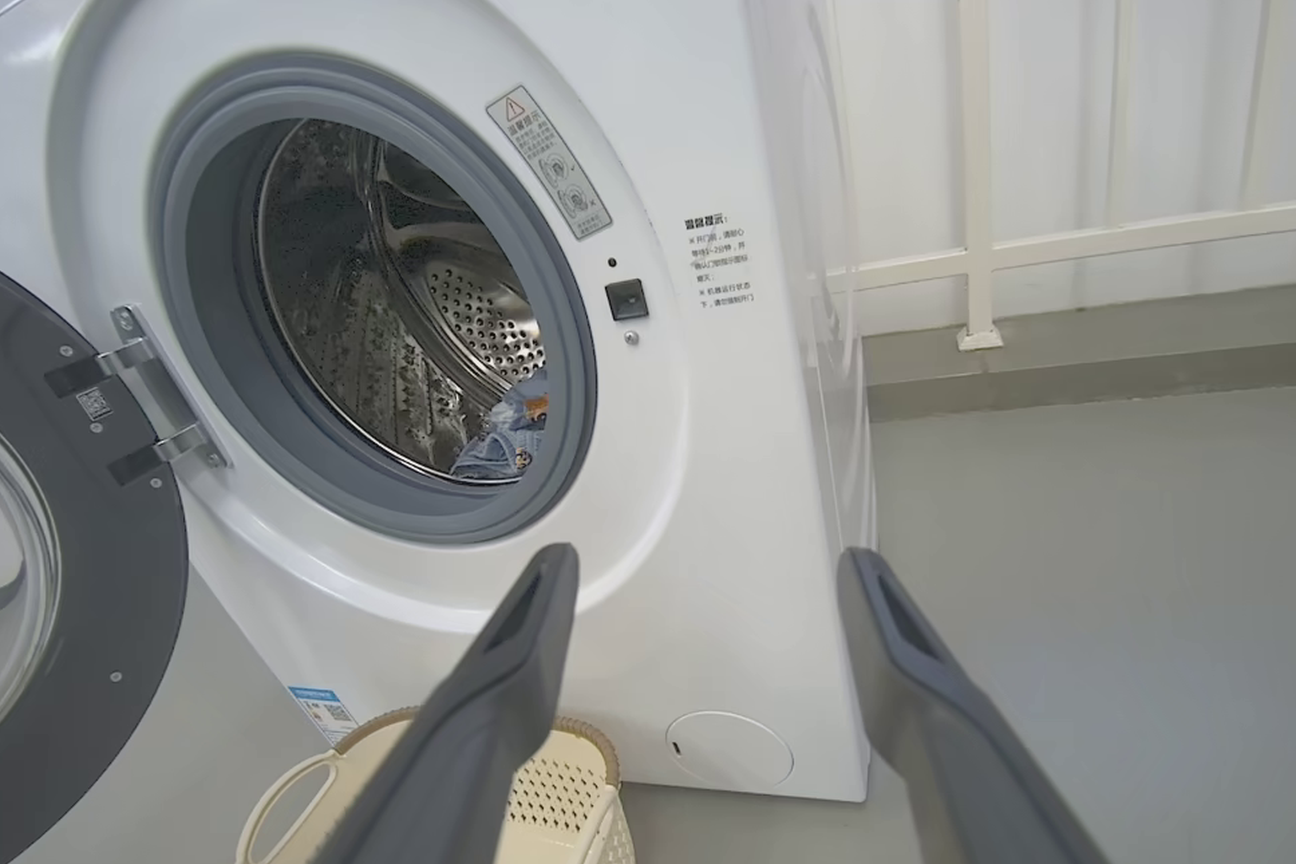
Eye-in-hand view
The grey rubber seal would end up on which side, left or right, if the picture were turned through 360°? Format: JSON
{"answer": "left"}
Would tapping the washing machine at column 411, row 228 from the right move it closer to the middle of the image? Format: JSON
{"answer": "no"}
